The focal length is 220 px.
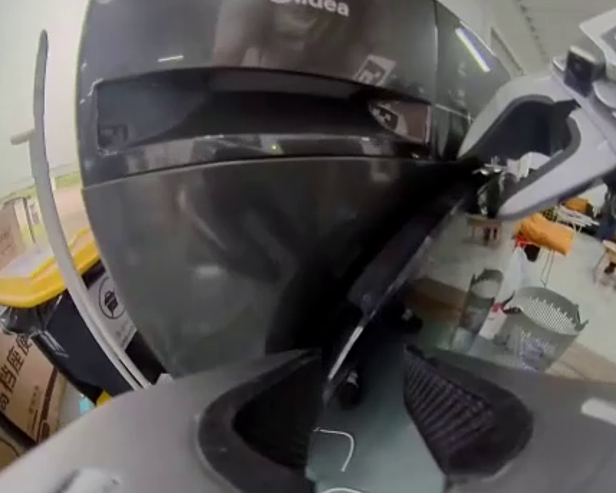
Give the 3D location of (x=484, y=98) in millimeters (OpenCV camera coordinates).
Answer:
(162, -148, 138)

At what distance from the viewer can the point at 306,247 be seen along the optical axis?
127 mm

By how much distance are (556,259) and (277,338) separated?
2.775 meters

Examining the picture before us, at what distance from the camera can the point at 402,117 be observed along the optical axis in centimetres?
11.5

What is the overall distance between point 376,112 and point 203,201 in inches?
4.06

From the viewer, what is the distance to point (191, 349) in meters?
0.121

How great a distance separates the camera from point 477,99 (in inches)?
5.31

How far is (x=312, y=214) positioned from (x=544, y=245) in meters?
2.011

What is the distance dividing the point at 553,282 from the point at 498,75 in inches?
95.51

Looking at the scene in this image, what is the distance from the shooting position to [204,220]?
0.321 feet

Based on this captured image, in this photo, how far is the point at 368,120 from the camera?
109 mm

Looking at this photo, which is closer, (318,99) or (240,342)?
(318,99)

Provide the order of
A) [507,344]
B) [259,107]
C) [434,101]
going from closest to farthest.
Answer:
[259,107] → [434,101] → [507,344]

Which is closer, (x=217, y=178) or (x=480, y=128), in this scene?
(x=217, y=178)

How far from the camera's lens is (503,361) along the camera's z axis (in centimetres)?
58.0

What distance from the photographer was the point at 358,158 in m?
0.116

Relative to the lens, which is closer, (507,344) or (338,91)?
(338,91)

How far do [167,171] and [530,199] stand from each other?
202 mm

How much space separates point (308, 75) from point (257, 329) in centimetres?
14.4

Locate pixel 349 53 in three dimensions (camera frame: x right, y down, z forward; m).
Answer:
(0.016, -0.099, 0.088)

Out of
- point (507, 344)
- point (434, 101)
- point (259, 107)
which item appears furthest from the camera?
point (507, 344)

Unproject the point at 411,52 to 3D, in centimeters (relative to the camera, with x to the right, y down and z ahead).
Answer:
(5.7, -12.3, 9.7)

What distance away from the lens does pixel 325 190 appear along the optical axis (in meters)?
0.116
